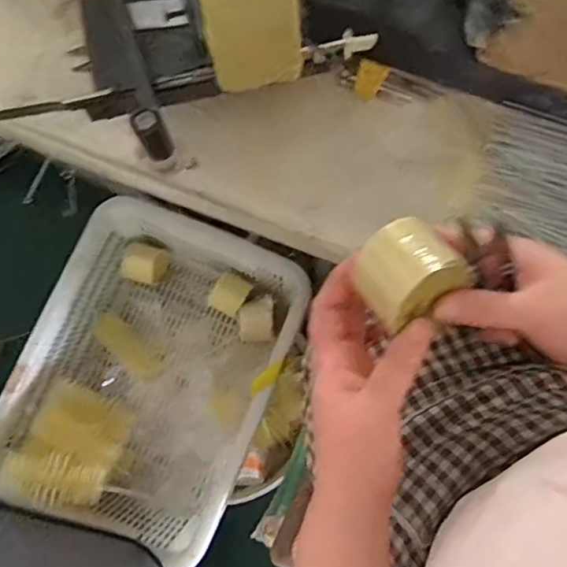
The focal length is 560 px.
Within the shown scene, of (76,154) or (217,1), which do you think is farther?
(76,154)

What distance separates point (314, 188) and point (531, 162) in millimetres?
187

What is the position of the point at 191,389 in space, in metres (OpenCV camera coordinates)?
(-0.131, 0.153, 0.807)

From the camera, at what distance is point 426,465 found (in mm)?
434

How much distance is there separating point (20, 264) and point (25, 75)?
3.471ft

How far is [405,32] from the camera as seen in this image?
0.463 m

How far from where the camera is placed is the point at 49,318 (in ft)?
2.417

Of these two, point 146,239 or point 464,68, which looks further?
point 146,239

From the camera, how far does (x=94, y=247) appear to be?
2.543ft

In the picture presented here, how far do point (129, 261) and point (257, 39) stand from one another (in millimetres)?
496

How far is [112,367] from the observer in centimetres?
82.1

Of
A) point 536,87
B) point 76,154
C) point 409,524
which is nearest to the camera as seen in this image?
point 409,524

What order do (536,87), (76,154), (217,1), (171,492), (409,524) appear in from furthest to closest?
(171,492) > (76,154) > (536,87) > (409,524) > (217,1)

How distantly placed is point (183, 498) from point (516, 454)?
541 mm

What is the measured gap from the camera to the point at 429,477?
42.3 centimetres

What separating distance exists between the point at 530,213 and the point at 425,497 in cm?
24.6

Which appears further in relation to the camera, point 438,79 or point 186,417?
point 186,417

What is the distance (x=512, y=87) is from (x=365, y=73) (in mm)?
127

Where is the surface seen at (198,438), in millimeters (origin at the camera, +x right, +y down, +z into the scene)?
(-121, 222, 800)

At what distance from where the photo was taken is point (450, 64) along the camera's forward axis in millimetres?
464

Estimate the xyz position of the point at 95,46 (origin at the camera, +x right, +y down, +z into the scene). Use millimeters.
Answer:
(-145, -183, 442)

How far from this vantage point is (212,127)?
480mm

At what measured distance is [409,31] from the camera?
461 mm
